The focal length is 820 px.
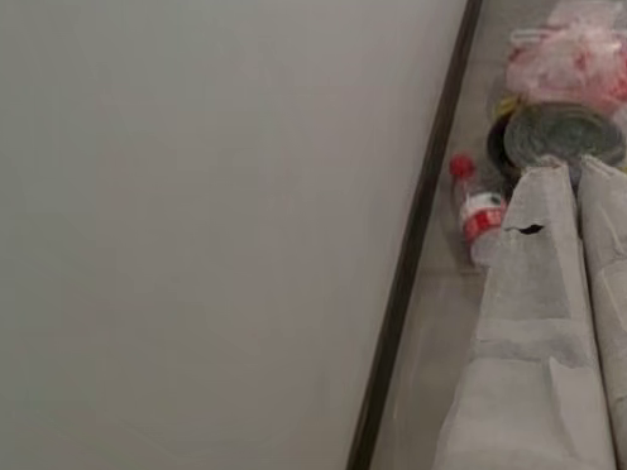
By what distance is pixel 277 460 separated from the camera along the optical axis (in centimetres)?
63.9

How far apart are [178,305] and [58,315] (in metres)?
0.10

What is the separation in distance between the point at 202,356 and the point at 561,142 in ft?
2.04

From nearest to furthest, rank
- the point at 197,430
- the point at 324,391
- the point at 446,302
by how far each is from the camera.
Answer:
the point at 197,430
the point at 324,391
the point at 446,302

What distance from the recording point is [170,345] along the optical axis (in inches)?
18.83

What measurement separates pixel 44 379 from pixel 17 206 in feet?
0.25

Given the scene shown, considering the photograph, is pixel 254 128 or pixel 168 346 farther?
pixel 254 128

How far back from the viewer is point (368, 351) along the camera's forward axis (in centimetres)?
85.7

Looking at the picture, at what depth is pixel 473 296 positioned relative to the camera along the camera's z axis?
0.95m

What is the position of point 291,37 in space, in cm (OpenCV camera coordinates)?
(-1.3, -14.1, 61.0)

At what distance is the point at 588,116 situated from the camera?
1.00m

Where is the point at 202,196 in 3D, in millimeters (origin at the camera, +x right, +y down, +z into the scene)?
(-60, -22, 502)

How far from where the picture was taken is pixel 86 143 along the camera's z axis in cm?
39.7

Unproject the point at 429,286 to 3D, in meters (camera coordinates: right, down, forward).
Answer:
(0.138, 0.061, 0.978)

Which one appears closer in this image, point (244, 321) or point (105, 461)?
point (105, 461)

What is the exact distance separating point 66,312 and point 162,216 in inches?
3.41

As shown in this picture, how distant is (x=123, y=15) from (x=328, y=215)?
324 millimetres

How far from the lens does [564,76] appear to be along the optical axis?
1051 millimetres

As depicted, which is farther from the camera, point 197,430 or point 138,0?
point 197,430

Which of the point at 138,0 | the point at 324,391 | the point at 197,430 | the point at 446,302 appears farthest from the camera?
the point at 446,302

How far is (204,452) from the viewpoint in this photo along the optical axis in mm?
526

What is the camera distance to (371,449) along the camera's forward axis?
33.59 inches

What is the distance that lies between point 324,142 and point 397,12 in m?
0.27
